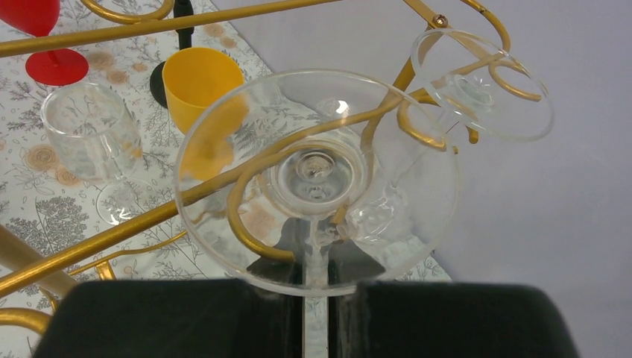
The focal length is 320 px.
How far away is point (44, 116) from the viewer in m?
0.249

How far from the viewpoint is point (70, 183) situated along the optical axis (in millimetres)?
399

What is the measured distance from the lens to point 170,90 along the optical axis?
1.090 feet

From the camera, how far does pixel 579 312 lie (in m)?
0.377

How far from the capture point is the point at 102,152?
0.895 ft

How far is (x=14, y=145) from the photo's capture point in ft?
1.316

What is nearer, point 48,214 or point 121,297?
point 121,297

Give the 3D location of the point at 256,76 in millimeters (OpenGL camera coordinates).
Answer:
(-112, 191, -579)

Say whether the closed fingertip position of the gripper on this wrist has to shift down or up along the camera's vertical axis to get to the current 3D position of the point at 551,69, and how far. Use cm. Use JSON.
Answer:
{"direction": "up", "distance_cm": 11.8}

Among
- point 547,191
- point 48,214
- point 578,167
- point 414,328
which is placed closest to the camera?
point 414,328

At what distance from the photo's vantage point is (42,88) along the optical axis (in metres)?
0.448

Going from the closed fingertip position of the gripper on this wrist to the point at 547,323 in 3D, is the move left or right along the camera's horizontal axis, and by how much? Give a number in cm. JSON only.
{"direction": "right", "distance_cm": 2.3}

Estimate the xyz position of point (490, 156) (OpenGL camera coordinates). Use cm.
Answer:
(19.5, 3.0, -36.4)

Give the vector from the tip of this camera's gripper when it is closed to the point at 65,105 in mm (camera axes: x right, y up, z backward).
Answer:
(-209, 82, -114)

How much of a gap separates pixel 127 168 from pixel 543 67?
398mm

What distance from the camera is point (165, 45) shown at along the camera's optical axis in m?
0.551

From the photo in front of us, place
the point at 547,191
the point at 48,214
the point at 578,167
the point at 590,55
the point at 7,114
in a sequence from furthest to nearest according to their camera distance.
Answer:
the point at 7,114, the point at 48,214, the point at 547,191, the point at 578,167, the point at 590,55

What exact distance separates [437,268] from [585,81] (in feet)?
1.047

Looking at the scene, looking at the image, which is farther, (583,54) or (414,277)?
(414,277)

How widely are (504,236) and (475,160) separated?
10.6 centimetres

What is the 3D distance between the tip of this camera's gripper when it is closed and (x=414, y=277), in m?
0.381

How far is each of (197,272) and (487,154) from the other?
0.372 m

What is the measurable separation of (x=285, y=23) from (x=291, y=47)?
3.7 centimetres

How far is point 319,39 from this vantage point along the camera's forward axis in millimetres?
474

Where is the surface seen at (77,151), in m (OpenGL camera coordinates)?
(-0.198, 0.026, -0.261)

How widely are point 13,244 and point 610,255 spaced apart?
462 mm
